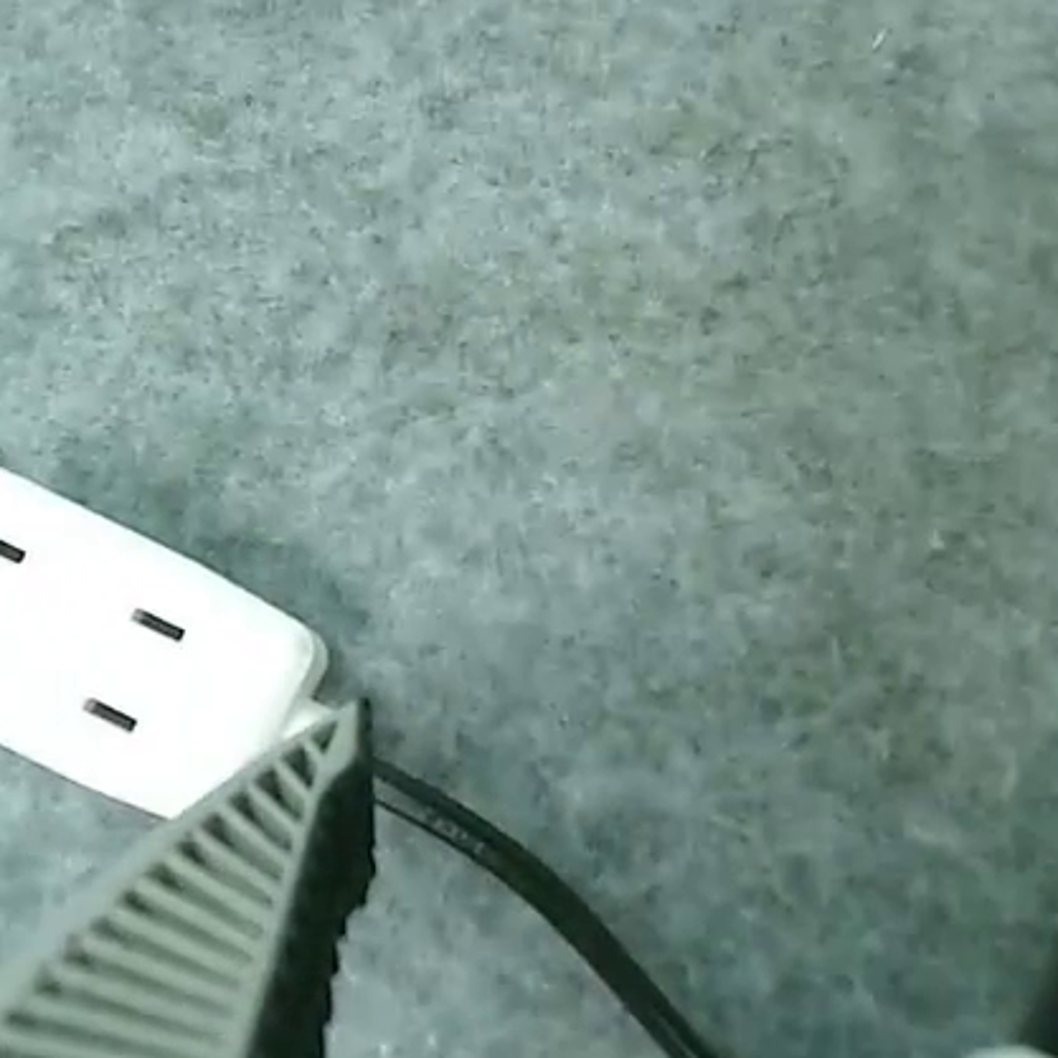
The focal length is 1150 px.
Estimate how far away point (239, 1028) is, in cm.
8.1
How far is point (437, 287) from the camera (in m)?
0.130
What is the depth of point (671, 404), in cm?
12.9
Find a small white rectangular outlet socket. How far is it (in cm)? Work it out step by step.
Position in the image: (41, 625)
Edge pixels: (42, 762), (153, 542)
Size in pixels = sqrt((153 - 42)**2 + (762 - 542)**2) = 246 px
Real size ~ 2.4 cm
Depth = focal length * real size / size in pixels = 1150 * 2.4 / 246 = 11.2 cm
